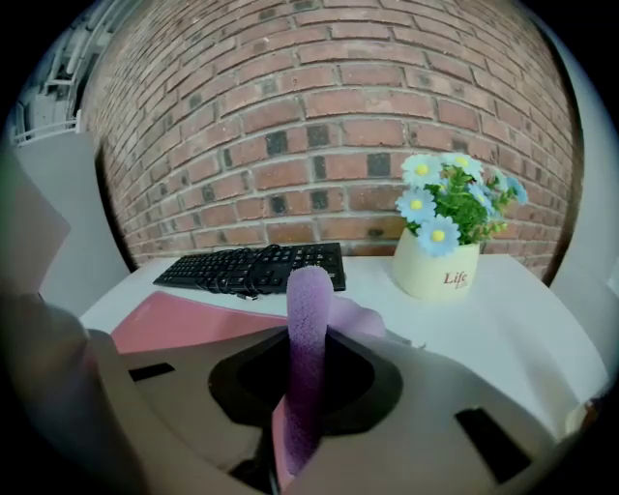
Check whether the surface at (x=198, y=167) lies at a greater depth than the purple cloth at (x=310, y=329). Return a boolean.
true
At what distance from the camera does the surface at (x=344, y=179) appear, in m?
0.245 m, roughly.
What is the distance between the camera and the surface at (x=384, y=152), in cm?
Somewhere near 21.0 cm.
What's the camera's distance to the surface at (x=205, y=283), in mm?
Close to 224 mm.
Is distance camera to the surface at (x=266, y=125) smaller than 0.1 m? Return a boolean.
false
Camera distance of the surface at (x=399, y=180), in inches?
8.9 in or so.
